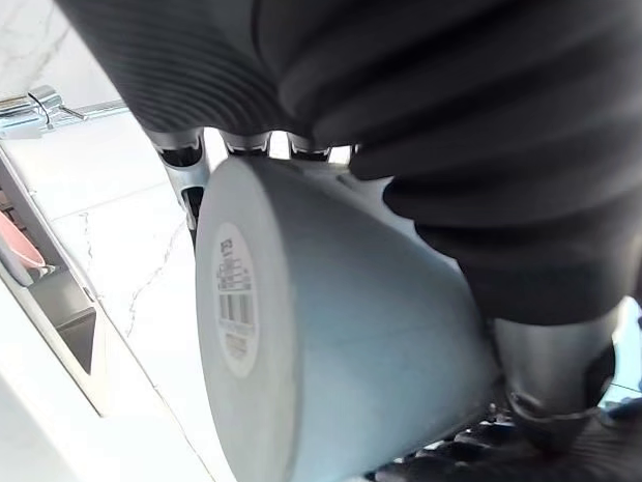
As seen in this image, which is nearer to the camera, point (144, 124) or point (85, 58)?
point (144, 124)

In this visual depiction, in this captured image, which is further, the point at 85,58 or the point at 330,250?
the point at 85,58

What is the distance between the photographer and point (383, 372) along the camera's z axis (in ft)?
0.224

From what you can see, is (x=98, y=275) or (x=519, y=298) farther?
(x=98, y=275)

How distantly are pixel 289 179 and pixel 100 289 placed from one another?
0.610 meters

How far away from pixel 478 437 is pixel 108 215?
62.6 cm

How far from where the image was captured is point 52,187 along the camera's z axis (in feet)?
1.660

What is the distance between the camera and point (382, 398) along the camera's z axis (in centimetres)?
6.9

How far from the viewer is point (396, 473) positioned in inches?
2.98

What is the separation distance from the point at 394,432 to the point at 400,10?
0.082 meters

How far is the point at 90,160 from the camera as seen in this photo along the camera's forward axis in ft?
1.741

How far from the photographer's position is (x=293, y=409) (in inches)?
2.56

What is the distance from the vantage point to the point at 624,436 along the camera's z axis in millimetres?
62

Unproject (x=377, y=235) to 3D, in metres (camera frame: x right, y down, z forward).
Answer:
(0.013, -0.001, 0.073)

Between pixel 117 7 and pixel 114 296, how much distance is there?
0.622 meters

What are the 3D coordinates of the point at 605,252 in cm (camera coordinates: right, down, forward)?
(5.1, 0.2, 5.5)

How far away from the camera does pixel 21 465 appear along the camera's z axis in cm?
12.3

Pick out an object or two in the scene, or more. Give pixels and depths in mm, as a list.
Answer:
- white label [234,304]: 89 mm
